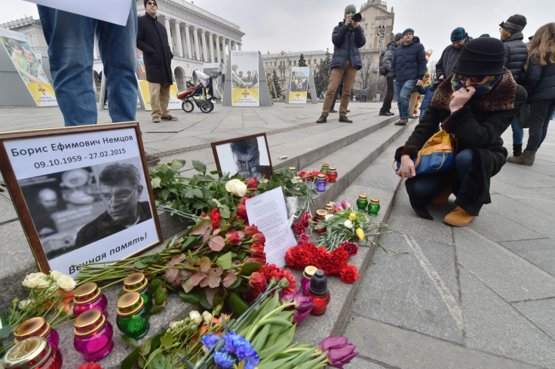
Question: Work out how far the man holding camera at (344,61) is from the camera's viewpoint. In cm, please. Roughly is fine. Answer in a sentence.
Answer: Measured from the camera, the man holding camera at (344,61) is 389 cm away.

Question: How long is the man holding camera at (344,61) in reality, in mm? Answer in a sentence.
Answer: A ruler laid along the man holding camera at (344,61) would read about 1514 mm.

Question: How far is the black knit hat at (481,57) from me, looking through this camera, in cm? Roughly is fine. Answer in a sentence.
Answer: The black knit hat at (481,57) sits 168 cm from the camera.

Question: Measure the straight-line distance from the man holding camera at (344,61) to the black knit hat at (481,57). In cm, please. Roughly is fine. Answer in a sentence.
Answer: Between the man holding camera at (344,61) and the black knit hat at (481,57), the distance is 239 cm.

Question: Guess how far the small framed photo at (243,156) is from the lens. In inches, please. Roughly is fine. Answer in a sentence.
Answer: From the viewpoint of this photo, the small framed photo at (243,156) is 68 in away.

